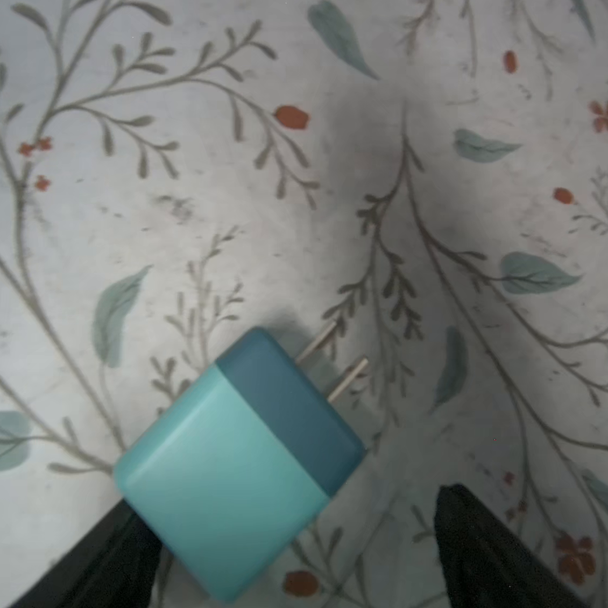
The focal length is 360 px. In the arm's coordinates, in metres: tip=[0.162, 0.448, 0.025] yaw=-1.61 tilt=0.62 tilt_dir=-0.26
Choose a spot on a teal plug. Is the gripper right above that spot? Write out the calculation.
Teal plug: pixel (240, 462)
Going straight down, the gripper lands at: (311, 505)
Gap right in the image ≈ -0.019 m
Gap up in the image ≈ 0.015 m
Image right, in the arm's axes = (cos(yaw), sin(yaw)) = (cos(-1.61), sin(-1.61)) = (-0.039, -0.999)
Image up, in the arm's axes = (-sin(yaw), cos(yaw)) = (0.999, -0.039)
Move = gap right × image right + gap up × image up = -0.019 × (-0.039, -0.999) + 0.015 × (0.999, -0.039) = (0.016, 0.018) m
Target = tip + move = (0.162, 0.448) + (0.016, 0.018) = (0.178, 0.466) m
Length of the move = √(0.016² + 0.018²) = 0.024 m
Lined up (within 0.02 m)? 0.024 ≥ 0.02, so no
